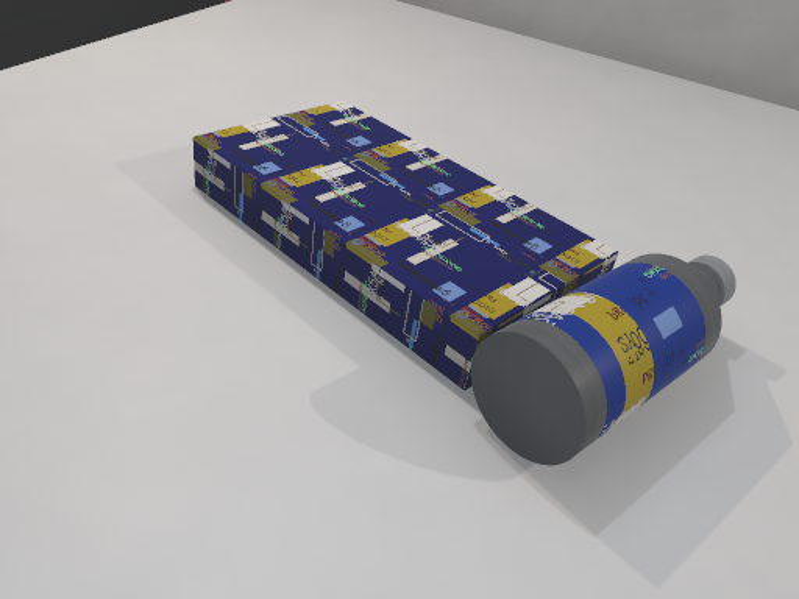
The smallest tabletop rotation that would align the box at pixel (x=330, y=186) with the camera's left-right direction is 45°.
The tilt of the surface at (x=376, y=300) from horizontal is 90°.
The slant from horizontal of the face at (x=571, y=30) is 90°.
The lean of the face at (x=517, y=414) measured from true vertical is 0°.
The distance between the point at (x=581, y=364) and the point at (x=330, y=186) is 0.20 m.
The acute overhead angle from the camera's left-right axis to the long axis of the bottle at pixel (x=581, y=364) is 42°.
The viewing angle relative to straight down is 53°.
